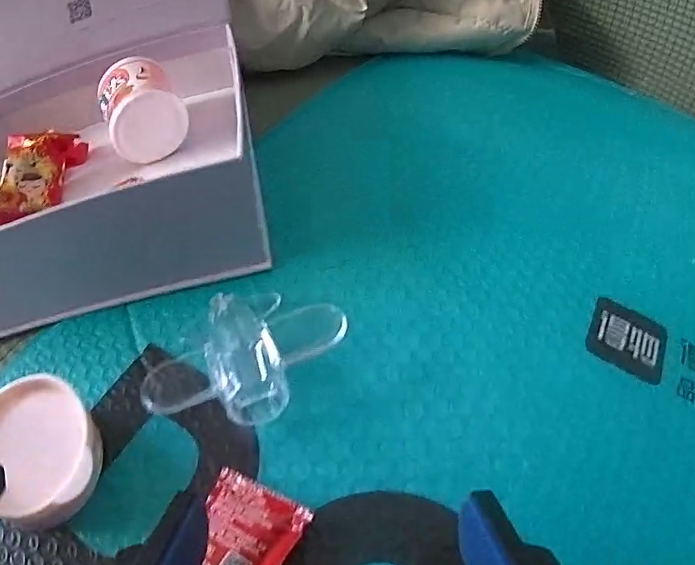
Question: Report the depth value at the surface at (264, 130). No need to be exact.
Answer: 13 inches

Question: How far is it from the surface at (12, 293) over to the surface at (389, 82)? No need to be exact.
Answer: 12 inches

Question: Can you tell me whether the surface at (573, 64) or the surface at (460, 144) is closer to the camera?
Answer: the surface at (460, 144)

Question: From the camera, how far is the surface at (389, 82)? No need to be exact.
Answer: 14 inches

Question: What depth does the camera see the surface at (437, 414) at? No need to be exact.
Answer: 7 inches

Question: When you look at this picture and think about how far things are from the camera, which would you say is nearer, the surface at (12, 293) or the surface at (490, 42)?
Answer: the surface at (12, 293)

